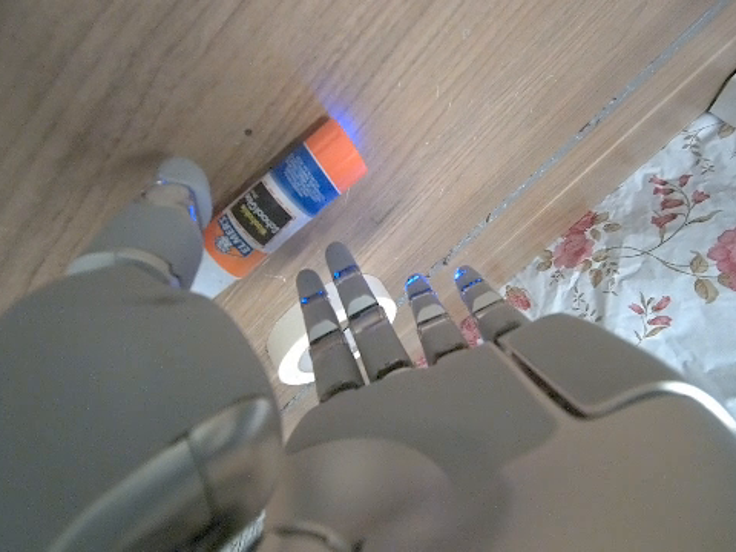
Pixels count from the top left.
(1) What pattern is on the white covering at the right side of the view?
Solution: It has a floral pattern of pinkish-red flowers with brownish leaves and stems.
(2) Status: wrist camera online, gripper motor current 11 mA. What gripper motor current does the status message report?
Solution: The reported gripper motor current is 11 mA.
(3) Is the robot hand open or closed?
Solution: The hand is open, with its fingers extended and the thumb held apart.
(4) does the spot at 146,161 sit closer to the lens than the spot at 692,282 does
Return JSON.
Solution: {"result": true}
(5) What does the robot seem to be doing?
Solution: It seems to be reaching down towards the items on the wooden surface, perhaps to pick one up.
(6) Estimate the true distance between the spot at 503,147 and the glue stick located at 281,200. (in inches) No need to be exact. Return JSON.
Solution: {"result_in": 7}
